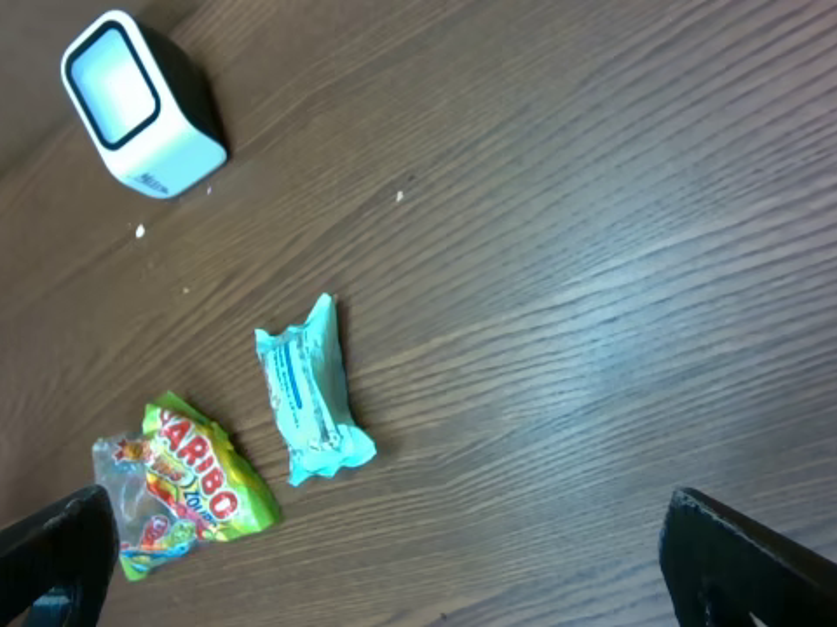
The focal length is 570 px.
**Question:** Relative to my gripper, is the white barcode scanner at [136, 86] on the left or the right?
**Answer:** Left.

**Question:** In the wrist camera image, does the gripper need to move up or down to point straight at the white barcode scanner at [136, 86]?
**Answer:** Up.

**Question:** Tool tip moves 0.7 m along its heading. Still short of the white barcode scanner at [136, 86] afterwards? True or false?
**Answer:** False.

